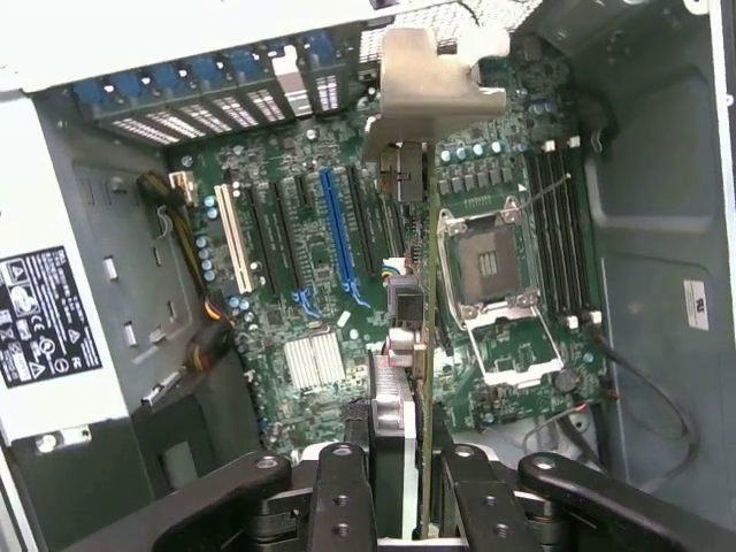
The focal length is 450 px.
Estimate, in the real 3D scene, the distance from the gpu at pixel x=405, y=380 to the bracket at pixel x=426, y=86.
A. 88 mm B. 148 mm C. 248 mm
A.
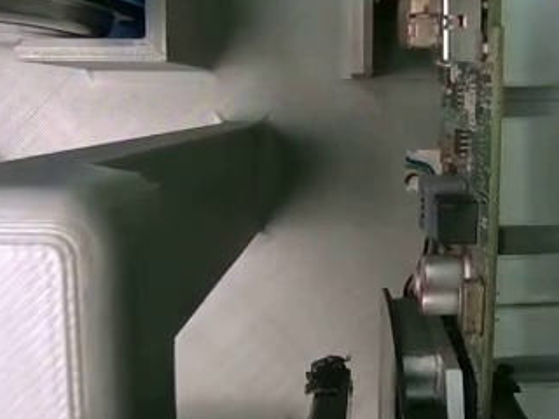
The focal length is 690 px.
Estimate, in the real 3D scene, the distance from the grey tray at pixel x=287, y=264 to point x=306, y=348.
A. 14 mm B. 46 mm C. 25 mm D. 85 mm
C.
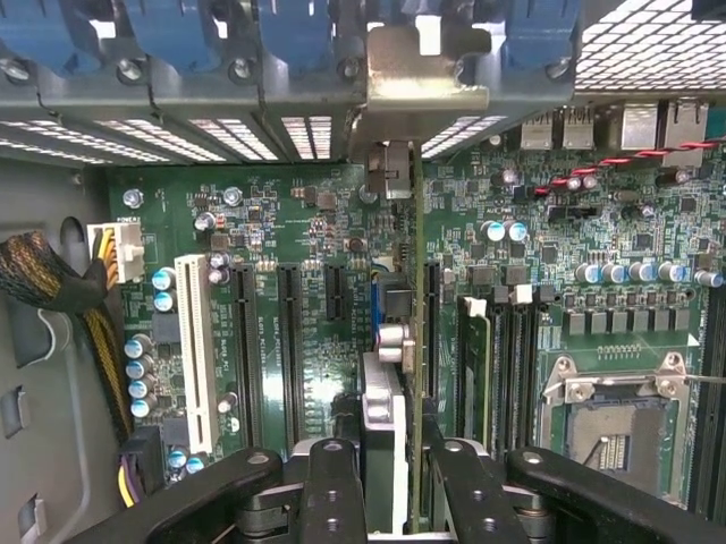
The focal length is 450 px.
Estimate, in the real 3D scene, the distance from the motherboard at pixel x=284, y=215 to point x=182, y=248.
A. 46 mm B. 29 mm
A.
